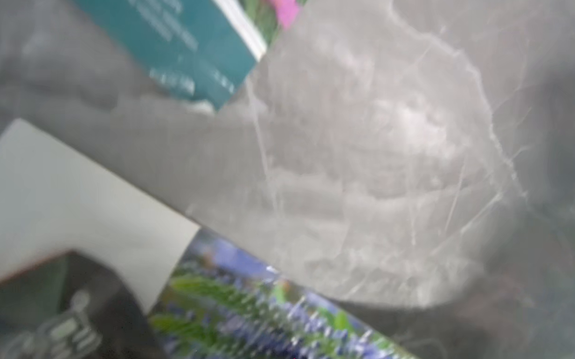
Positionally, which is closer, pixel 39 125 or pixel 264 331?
pixel 39 125

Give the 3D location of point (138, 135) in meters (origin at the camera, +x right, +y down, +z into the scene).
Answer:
(-0.035, -0.010, 0.078)

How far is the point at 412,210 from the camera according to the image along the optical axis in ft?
0.372

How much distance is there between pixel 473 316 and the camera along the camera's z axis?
0.424 feet

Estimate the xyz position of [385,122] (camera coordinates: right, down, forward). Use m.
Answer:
(0.034, -0.018, 0.107)

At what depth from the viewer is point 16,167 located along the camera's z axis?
69 millimetres

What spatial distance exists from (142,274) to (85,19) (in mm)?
56

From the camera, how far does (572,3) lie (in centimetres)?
15.2

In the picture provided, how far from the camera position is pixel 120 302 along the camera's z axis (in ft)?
0.253

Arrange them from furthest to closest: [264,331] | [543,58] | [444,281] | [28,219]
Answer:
[543,58] → [444,281] → [264,331] → [28,219]

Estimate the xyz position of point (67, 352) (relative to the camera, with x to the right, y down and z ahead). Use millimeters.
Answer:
(-50, 37, 72)

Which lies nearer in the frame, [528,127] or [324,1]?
[324,1]

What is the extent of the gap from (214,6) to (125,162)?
0.135ft

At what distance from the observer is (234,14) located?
0.082m

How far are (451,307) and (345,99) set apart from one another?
9.2 cm

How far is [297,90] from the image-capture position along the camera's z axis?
0.309ft

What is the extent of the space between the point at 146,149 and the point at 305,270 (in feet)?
0.181

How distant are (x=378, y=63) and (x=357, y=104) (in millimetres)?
16

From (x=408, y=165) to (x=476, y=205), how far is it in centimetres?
4.2

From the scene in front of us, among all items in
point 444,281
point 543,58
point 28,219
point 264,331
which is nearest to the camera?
point 28,219

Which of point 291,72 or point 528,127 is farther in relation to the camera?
point 528,127

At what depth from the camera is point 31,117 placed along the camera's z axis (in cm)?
7.0

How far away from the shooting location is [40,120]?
0.232ft
